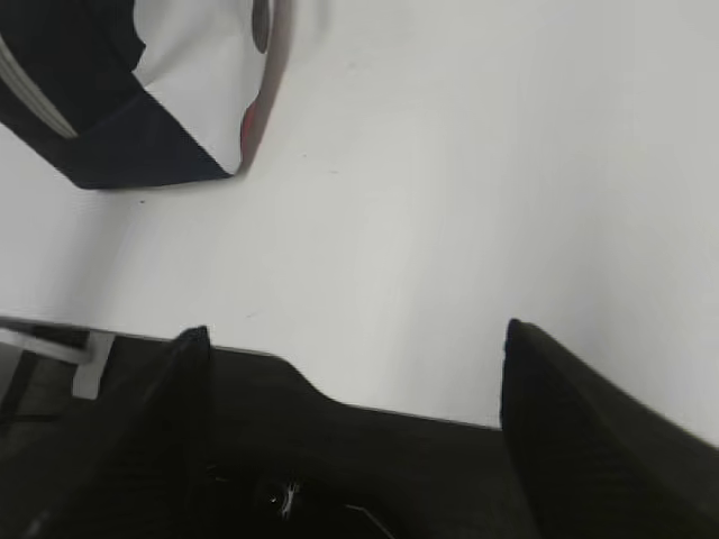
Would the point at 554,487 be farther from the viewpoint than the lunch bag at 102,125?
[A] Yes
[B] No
B

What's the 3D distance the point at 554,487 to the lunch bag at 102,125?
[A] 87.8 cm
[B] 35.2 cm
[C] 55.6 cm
B

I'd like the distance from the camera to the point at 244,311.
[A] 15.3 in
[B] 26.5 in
A

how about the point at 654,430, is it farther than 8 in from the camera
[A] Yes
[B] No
B

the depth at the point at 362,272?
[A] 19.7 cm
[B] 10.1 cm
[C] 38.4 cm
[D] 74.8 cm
C

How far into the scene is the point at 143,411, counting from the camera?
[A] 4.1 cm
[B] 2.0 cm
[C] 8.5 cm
C

